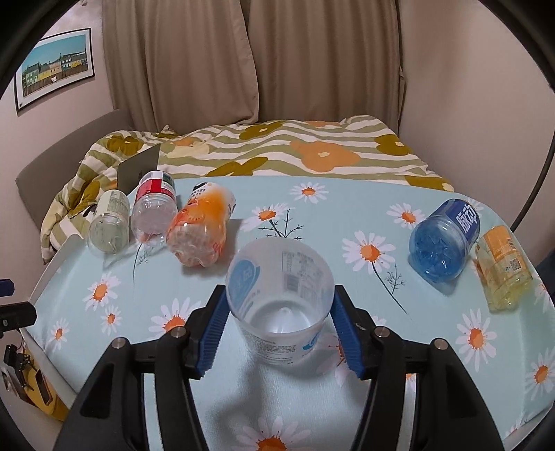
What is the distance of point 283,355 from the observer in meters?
0.111

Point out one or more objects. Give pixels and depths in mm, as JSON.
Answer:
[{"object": "blue bottle", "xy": [444, 239], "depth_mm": 150}, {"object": "daisy-print tablecloth", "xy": [312, 399], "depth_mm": 117}, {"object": "translucent plastic cup", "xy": [281, 305], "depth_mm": 168}, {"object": "quilted bed", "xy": [312, 153], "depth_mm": 817}]

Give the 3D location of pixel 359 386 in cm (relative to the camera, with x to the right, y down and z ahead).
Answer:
(6.0, 11.0, 11.9)

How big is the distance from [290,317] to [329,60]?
4.951 feet

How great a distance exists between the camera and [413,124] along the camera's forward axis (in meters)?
0.953

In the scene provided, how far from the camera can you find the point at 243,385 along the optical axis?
128 millimetres

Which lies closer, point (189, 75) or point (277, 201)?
point (277, 201)

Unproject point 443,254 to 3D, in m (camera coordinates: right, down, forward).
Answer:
(0.153, 0.017, 0.155)

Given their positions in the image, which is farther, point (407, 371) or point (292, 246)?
point (292, 246)

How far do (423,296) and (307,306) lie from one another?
0.384ft

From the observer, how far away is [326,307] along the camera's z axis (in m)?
0.103

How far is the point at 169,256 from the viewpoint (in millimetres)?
228

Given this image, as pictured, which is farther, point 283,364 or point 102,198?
point 102,198

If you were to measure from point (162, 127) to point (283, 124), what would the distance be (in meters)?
1.095

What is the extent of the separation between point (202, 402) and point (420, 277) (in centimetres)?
22.9

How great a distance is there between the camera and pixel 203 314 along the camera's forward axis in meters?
0.086

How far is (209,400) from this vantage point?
0.386 feet

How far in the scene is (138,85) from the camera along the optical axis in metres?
1.048
